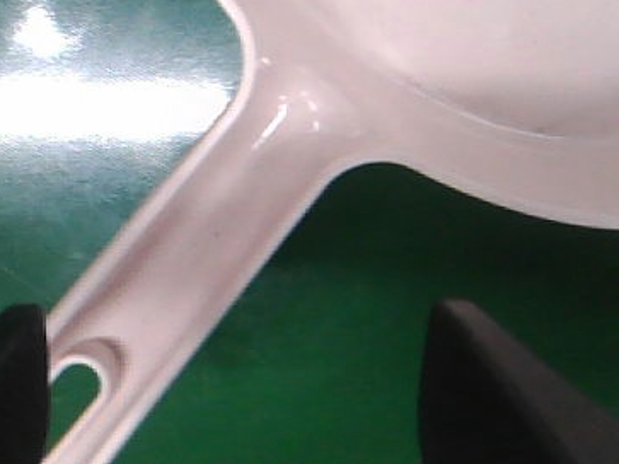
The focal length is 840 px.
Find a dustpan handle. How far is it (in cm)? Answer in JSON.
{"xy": [156, 292], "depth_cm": 18.6}
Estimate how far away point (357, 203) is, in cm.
26.0
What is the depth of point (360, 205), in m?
0.260
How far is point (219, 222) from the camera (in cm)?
18.6
